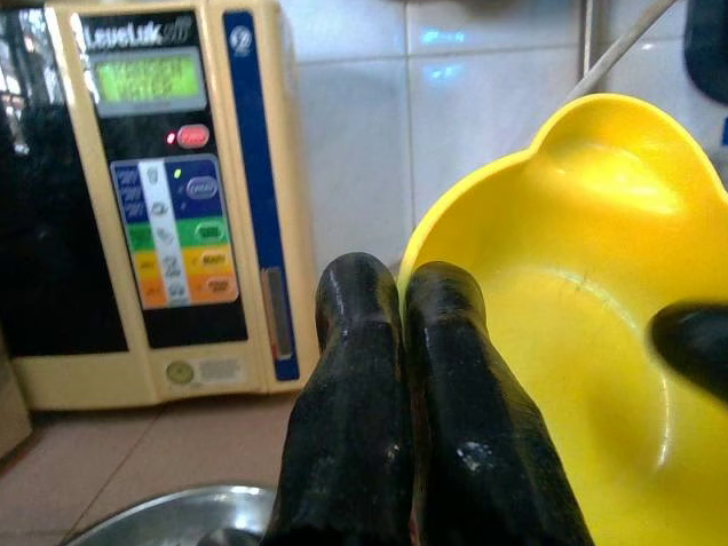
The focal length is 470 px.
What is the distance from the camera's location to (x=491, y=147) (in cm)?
46.7

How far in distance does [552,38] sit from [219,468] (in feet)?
1.554

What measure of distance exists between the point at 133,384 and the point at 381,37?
374 millimetres

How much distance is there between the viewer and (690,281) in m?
0.143

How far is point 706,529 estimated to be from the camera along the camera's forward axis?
12.8 centimetres

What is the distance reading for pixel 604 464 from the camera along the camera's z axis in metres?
0.145

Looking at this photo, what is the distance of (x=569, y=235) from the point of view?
15.4 centimetres

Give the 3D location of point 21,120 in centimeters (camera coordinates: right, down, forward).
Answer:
(-21.2, -9.4, 28.6)

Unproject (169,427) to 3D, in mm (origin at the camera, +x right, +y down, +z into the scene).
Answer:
(-145, 116, 345)

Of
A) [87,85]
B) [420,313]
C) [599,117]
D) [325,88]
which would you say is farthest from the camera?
[325,88]

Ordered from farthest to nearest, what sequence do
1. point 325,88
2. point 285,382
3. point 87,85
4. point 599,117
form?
point 325,88, point 285,382, point 87,85, point 599,117

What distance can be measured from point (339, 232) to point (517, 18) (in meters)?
0.271

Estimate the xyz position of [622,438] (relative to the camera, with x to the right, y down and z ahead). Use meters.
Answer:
(0.082, 0.053, 0.146)

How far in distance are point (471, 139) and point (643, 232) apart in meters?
0.339

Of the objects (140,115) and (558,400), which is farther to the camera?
(140,115)

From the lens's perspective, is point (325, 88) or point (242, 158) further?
point (325, 88)

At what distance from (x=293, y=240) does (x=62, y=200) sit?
150 mm

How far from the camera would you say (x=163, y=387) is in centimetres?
33.4

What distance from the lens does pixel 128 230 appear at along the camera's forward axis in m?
0.304

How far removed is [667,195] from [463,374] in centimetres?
11.7

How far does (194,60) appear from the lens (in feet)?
0.924

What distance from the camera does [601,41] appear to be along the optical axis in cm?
44.3
